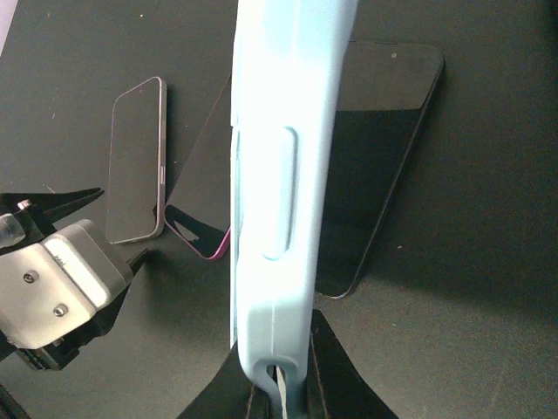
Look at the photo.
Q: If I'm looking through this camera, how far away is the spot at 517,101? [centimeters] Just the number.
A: 16.2
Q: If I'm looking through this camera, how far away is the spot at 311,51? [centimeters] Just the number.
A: 4.7
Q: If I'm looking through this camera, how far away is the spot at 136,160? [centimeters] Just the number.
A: 31.5
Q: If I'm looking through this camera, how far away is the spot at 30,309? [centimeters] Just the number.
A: 17.8
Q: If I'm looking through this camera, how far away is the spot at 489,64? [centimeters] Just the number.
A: 17.2
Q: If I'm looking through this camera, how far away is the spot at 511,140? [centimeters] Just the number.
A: 16.0
